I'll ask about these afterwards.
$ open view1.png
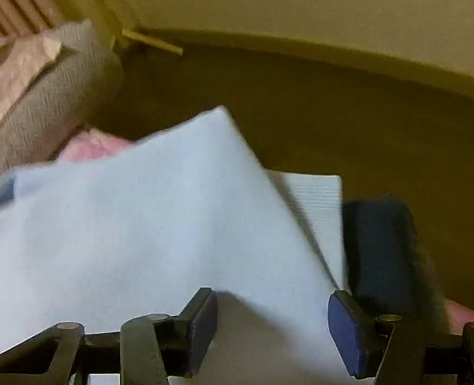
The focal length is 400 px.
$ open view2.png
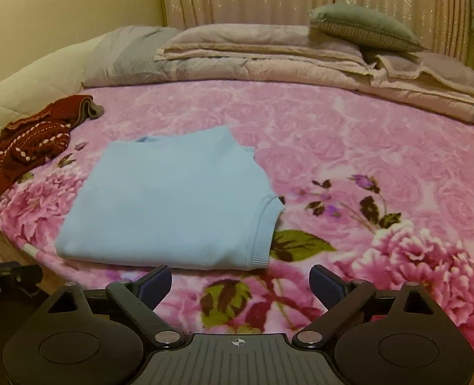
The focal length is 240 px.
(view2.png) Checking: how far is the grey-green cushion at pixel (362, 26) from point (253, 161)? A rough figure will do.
65 centimetres
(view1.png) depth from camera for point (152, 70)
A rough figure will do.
167 centimetres
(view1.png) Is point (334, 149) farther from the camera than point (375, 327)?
Yes
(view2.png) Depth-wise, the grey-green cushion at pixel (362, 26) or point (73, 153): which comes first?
Point (73, 153)
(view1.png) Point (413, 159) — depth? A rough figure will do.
97 centimetres
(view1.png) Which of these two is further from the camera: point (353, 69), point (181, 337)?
Point (353, 69)
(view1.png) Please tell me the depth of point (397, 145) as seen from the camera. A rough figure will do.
101 centimetres
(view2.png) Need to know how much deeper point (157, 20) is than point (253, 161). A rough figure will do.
130 centimetres
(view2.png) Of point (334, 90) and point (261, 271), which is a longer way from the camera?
Point (334, 90)
